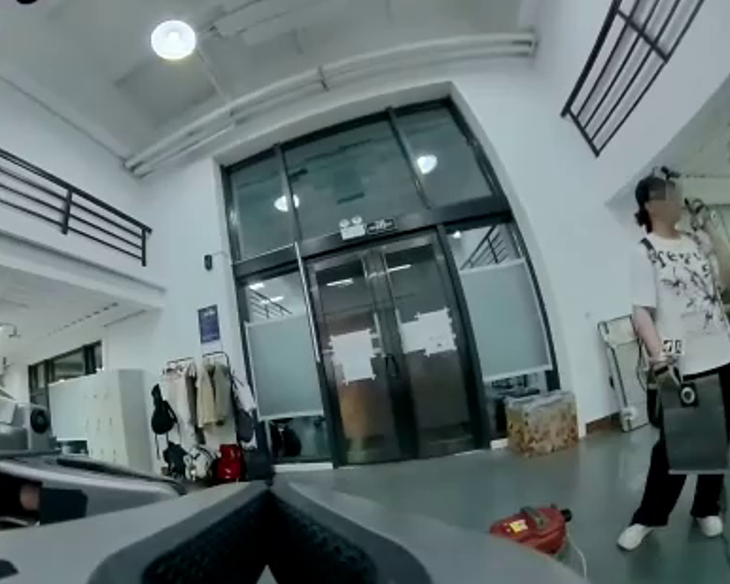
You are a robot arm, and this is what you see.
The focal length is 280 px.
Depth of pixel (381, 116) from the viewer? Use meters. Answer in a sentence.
Relative to the camera, pixel (381, 116) sits at a depth of 4.23 m.
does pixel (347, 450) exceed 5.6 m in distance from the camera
Nope
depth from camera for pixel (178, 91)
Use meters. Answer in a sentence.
The estimated depth of pixel (178, 91) from the camera is 3.31 m.
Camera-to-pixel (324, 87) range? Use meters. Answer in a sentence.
The depth of pixel (324, 87) is 3.77 m.
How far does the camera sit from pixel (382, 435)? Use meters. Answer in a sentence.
The distance from the camera to pixel (382, 435) comes out to 3.08 m.
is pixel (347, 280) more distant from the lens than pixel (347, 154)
Nope
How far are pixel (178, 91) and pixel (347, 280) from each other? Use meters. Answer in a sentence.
As the crow flies, pixel (178, 91) to pixel (347, 280) is 3.73 m.
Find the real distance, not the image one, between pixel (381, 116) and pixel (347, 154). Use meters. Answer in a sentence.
Pixel (381, 116) and pixel (347, 154) sit about 0.83 m from each other.
